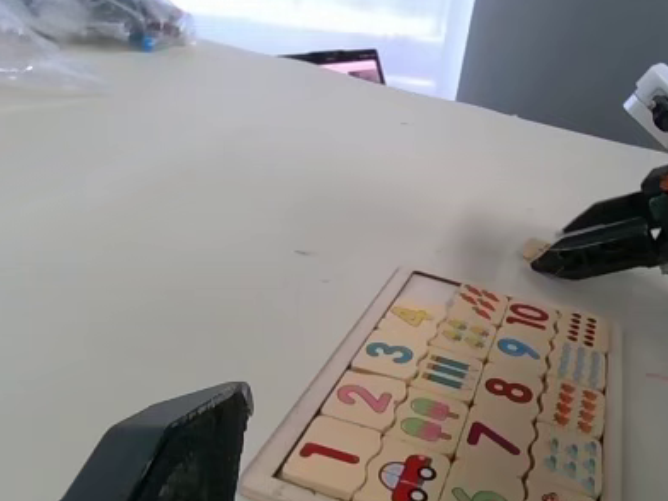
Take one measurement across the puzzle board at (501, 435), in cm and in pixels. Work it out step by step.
Actual size ≈ 13.4 cm
Opposite edges: (317, 375), (621, 474)
Apparent size = √((621 - 317)² + (474 - 375)²) = 320 px
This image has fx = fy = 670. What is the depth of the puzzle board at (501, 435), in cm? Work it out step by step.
Depth = focal length × actual size / apparent size = 670 × 13.4 / 320 = 28.1 cm
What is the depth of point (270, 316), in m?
0.329
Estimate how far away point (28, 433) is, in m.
0.236
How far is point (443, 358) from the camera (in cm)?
31.7
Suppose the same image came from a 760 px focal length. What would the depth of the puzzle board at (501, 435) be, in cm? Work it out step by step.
Depth = focal length × actual size / apparent size = 760 × 13.4 / 320 = 31.8 cm
